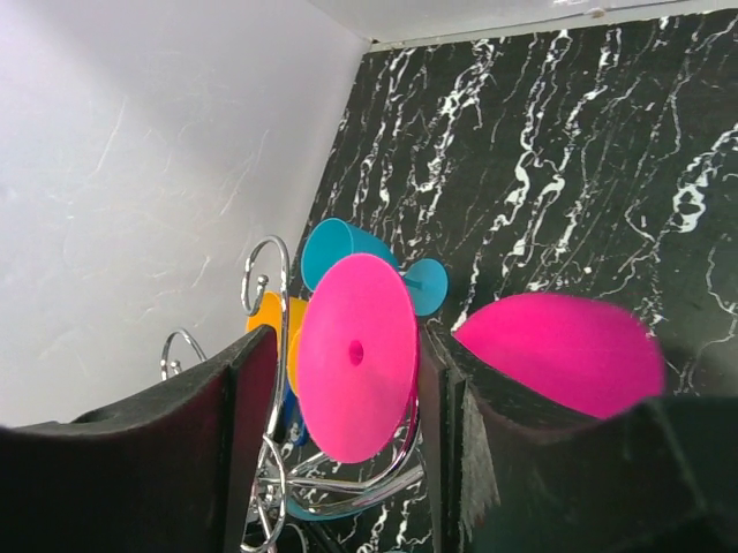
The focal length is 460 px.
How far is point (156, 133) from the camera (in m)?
0.65
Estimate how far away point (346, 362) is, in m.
0.17
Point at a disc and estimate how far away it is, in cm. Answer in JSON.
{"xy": [358, 375], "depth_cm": 16.3}
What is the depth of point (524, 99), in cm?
53.2
